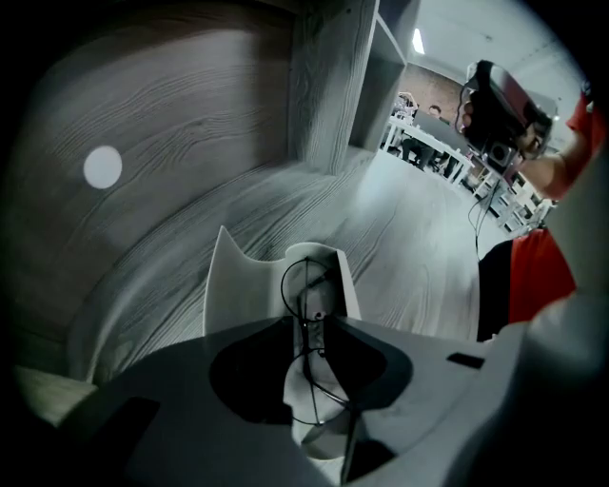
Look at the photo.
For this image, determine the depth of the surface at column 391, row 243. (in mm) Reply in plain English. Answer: About 169 millimeters from the camera.
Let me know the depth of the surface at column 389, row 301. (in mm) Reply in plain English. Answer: Maybe 128 millimeters.
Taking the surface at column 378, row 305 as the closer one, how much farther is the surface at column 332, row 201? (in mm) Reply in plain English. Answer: Close to 75 millimeters.
